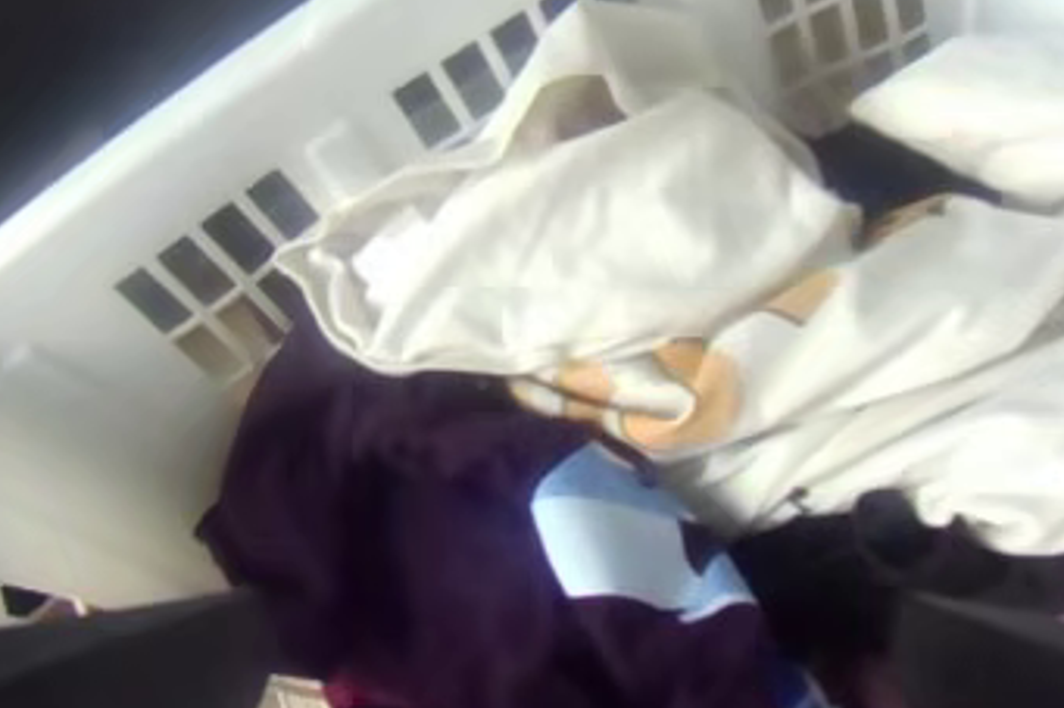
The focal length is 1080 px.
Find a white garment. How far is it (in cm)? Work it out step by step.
Pixel: (625, 210)
Opposite edges: (422, 369), (741, 100)
Apparent span = √((741 − 422)² + (369 − 100)²) = 417 px
Actual span ≈ 15.8 cm
Distance from the camera = focal length × actual span / apparent span = 1080 × 15.8 / 417 = 40.9 cm
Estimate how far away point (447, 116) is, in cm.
39.7
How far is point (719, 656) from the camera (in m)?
0.310
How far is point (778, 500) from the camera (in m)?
0.360
